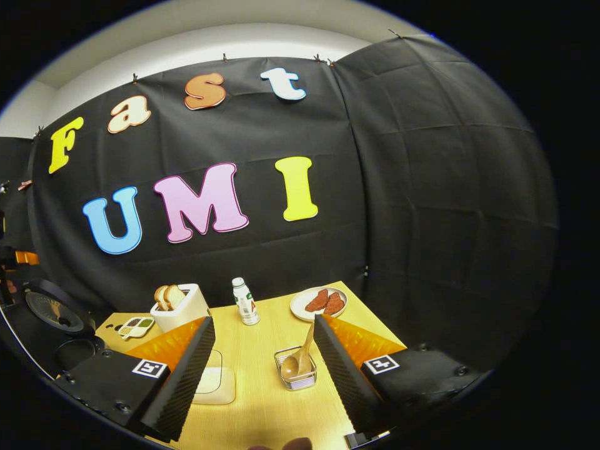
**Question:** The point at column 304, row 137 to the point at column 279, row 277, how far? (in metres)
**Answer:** Best guess: 0.76 m.

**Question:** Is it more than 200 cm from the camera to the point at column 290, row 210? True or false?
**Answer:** false

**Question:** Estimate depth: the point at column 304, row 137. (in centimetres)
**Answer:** 88 cm from the camera.

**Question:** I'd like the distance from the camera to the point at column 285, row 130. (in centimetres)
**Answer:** 85 cm.

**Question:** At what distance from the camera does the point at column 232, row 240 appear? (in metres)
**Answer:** Approximately 0.82 m.

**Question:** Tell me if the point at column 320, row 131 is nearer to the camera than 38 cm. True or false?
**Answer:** false

